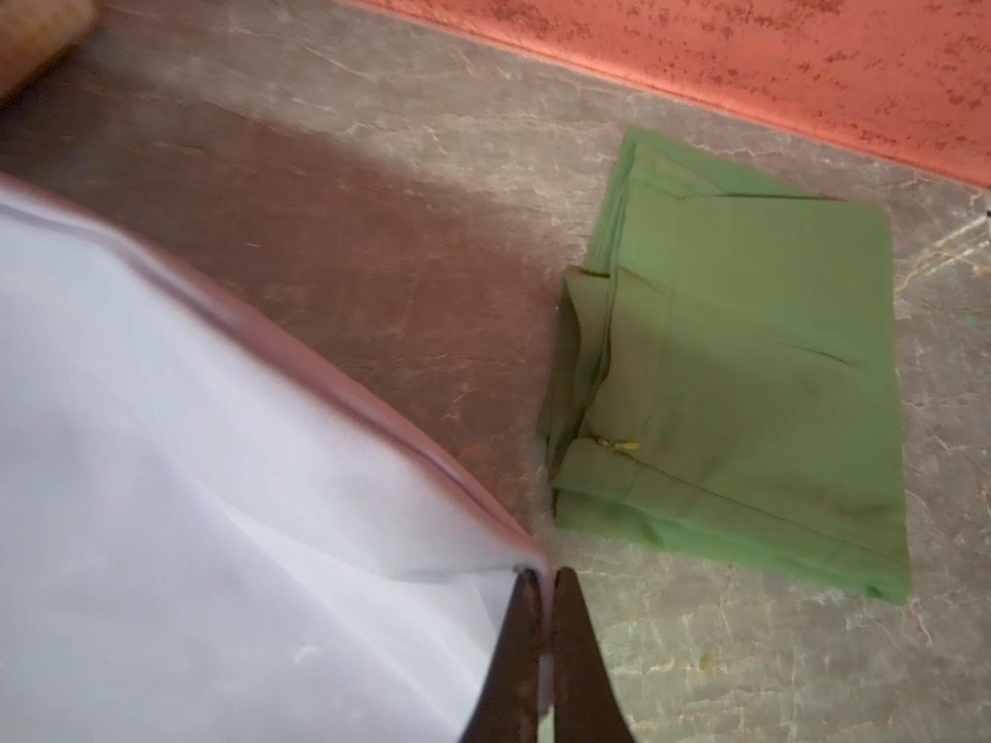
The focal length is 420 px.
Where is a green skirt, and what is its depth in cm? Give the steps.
Position in the image: (741, 385)
Opposite edges: (559, 319), (898, 395)
Apparent span = sqrt((898 - 559)^2 + (395 - 319)^2) = 347 px
Real span: about 20.3 cm
Depth = focal length * real span / apparent span = 420 * 20.3 / 347 = 24.6 cm
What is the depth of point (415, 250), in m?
0.28
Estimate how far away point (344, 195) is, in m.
0.28
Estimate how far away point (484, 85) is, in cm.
32.7
